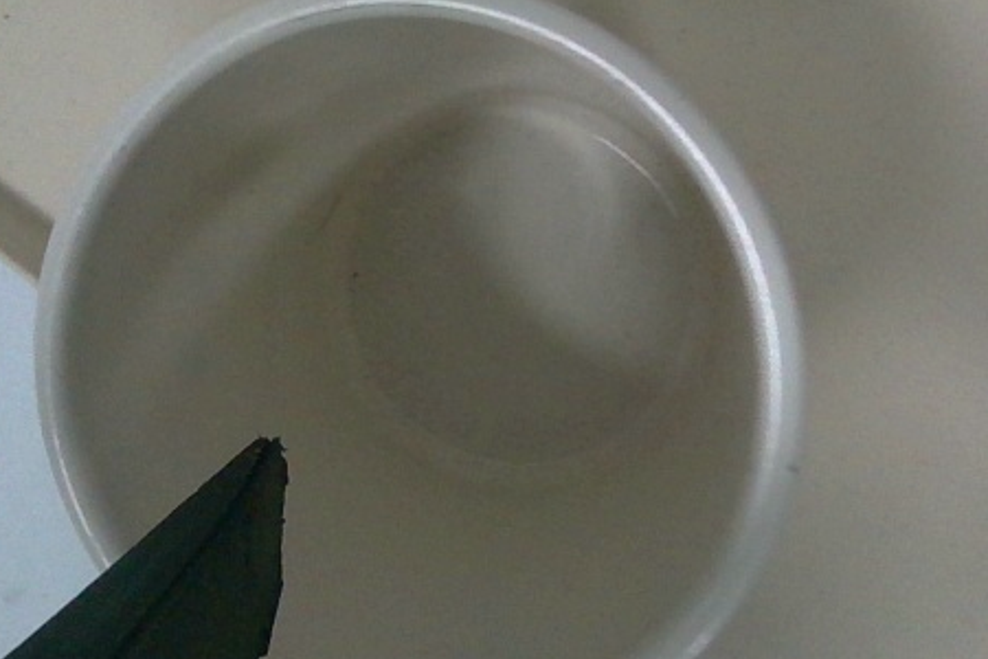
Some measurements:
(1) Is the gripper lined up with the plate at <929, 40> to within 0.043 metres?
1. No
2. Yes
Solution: 1.
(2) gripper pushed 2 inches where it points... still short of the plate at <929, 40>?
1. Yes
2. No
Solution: 1.
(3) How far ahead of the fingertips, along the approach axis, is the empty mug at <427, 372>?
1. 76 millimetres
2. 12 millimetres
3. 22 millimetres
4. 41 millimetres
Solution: 1.
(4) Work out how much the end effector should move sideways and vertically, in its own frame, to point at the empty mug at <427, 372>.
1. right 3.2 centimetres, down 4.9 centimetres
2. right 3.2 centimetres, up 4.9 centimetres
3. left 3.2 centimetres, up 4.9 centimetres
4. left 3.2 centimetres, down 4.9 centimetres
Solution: 4.
